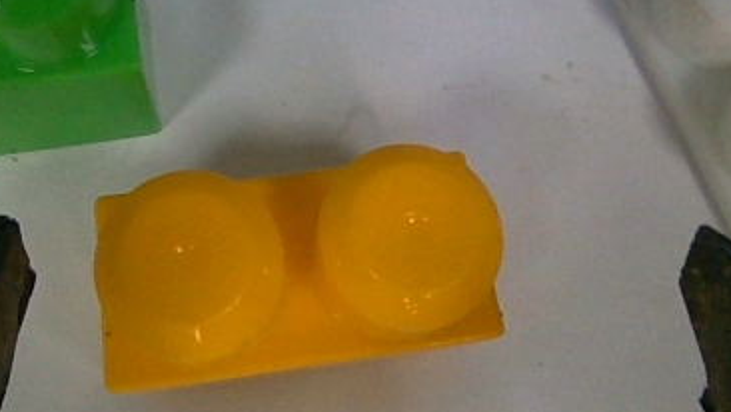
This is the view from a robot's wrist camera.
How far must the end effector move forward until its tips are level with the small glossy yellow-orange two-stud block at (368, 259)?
0.5 cm.

